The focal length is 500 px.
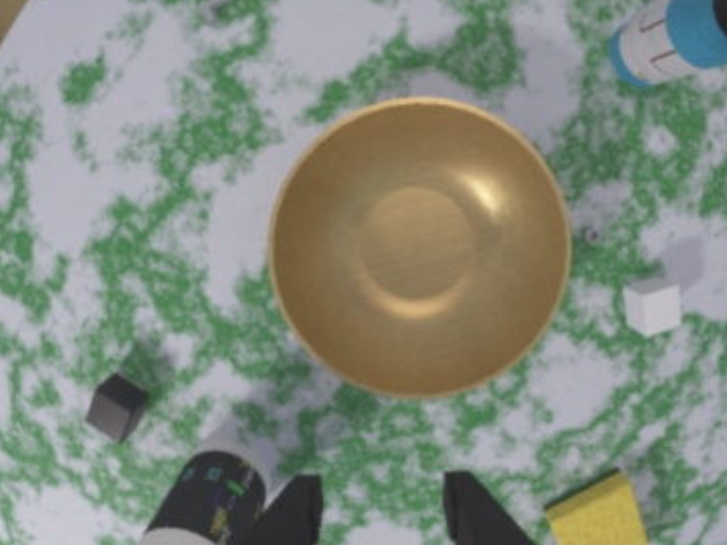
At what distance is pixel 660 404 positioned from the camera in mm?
311

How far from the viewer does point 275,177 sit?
29.0cm

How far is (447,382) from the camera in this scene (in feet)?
0.881

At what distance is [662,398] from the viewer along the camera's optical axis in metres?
0.310

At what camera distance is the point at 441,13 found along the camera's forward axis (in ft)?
0.884

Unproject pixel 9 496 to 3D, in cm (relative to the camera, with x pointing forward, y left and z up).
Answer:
(34.2, 32.4, -19.6)

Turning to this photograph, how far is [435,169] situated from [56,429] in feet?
1.100

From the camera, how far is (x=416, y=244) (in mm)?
291

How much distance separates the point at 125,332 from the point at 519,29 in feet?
1.040

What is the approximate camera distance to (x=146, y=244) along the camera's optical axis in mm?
299

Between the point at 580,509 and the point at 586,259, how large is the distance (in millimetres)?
176

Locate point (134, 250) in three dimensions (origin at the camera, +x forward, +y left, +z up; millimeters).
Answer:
(299, 147, 15)

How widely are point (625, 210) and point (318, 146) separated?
195 mm

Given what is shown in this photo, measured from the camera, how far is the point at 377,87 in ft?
0.915
